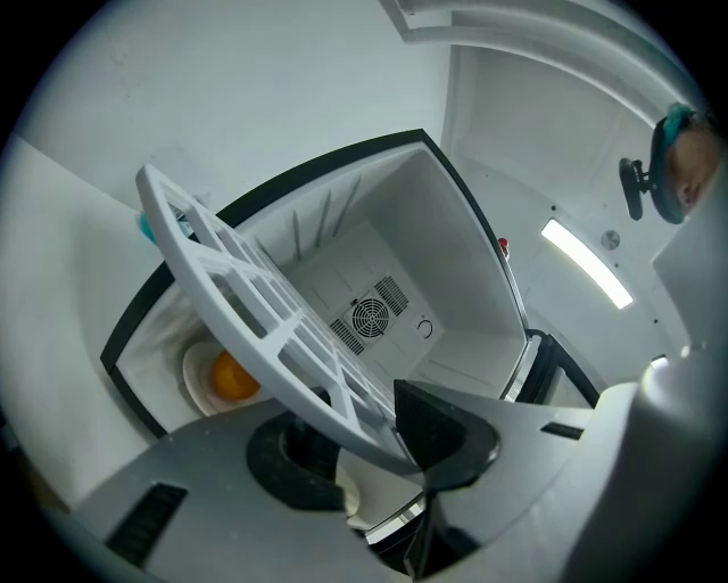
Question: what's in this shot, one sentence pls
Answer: A fisheye view of a gripper holding a white grid-like rack or divider over an open white container with a dark rim, with an orange round item on the left side.

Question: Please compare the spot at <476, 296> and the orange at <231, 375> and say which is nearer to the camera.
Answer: orange at <231, 375>

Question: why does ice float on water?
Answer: Ice is less dense than liquid water because its molecules spread out into an open crystal structure when it freezes.

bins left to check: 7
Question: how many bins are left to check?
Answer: 7 bins

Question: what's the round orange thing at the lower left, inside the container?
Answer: It looks like an orange sitting in a pale dish.

